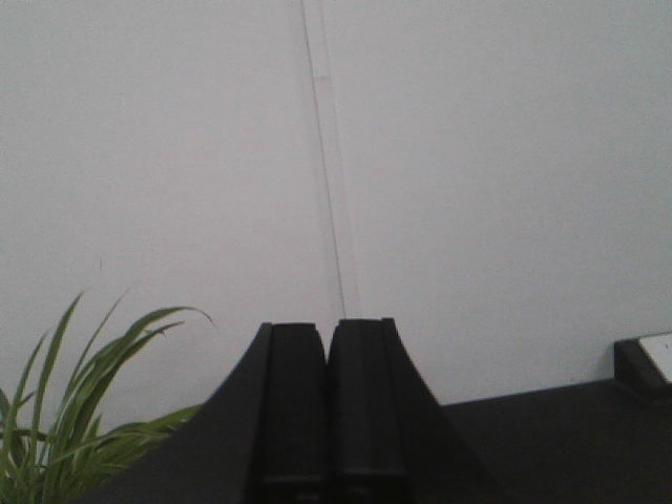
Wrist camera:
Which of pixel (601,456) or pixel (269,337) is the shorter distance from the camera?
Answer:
pixel (269,337)
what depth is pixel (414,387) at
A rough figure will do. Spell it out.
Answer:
four inches
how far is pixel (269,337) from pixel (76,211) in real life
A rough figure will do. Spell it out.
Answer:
thirty inches
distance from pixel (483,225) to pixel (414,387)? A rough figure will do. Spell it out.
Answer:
thirty-one inches
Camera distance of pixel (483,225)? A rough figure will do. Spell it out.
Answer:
thirty-three inches
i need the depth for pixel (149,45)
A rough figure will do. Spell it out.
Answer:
twenty-nine inches
